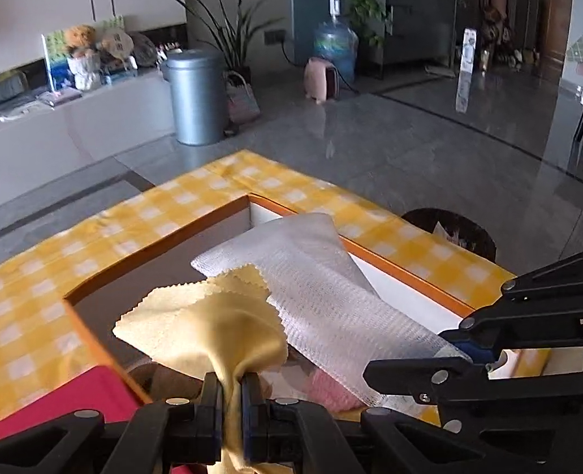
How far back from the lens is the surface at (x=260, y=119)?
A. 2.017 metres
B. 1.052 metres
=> A
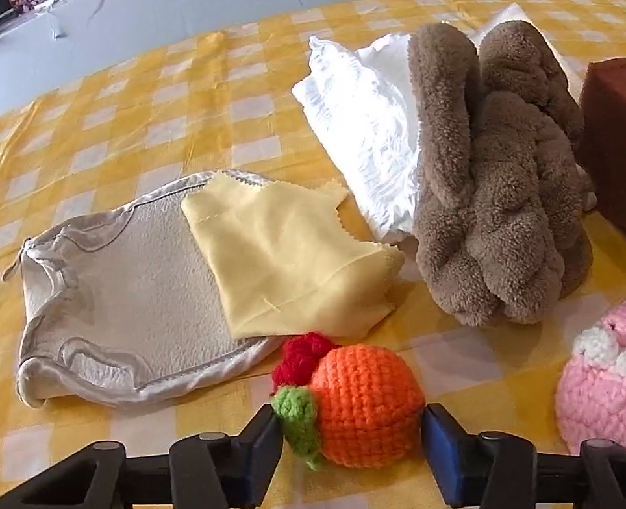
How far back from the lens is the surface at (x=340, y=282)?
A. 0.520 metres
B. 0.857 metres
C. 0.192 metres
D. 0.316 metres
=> C
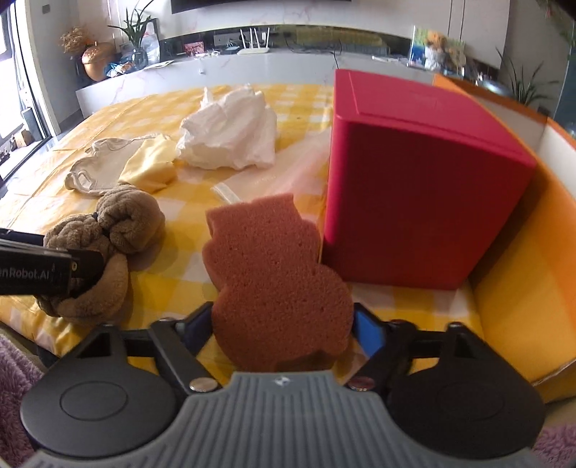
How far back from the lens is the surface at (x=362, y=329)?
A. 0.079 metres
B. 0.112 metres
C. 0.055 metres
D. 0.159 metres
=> B
